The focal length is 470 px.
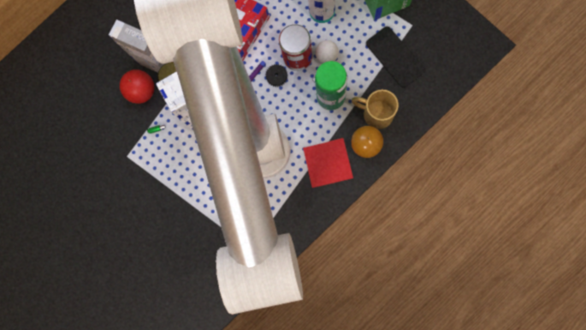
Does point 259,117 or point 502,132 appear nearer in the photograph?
point 259,117

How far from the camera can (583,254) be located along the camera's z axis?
1.783 m

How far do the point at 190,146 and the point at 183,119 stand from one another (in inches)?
5.49

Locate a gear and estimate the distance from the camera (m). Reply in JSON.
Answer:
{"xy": [277, 79], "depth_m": 1.186}

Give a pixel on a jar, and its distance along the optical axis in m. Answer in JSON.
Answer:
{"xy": [331, 85], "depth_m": 1.032}

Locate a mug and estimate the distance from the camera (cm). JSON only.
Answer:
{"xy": [378, 108], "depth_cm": 116.6}

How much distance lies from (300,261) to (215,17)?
1.403 metres

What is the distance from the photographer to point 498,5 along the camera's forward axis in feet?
6.463

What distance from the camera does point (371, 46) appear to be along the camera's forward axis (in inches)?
46.78

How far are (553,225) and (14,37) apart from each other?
1.898 meters

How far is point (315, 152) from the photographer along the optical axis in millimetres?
1160

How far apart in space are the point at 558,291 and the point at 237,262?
1.568 meters

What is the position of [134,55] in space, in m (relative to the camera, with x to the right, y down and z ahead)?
(-0.382, -0.263, 1.153)

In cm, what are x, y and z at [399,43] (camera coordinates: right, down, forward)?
(26.2, -30.0, 118.4)

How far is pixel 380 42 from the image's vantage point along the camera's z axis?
46.78 inches

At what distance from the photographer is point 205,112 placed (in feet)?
2.035

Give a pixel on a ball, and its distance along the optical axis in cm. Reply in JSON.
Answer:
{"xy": [327, 51], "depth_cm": 114.6}

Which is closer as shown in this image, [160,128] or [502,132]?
[160,128]

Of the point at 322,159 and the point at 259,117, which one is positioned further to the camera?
the point at 322,159

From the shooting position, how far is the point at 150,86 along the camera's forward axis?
1.176 meters

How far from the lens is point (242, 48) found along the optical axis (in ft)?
3.837
